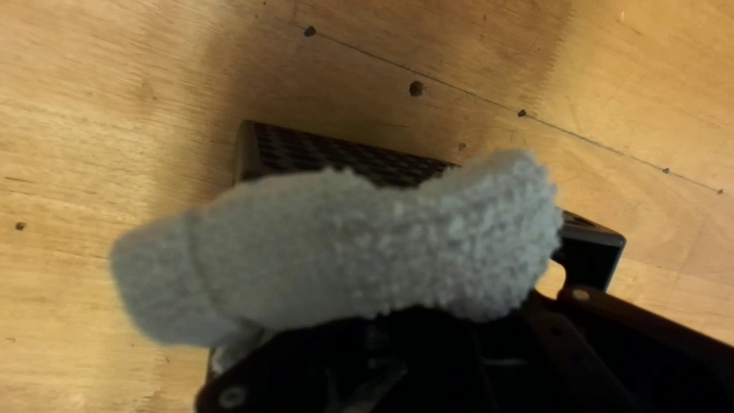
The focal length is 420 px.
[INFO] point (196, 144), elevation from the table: 0.0 cm
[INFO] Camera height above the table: 24.7 cm
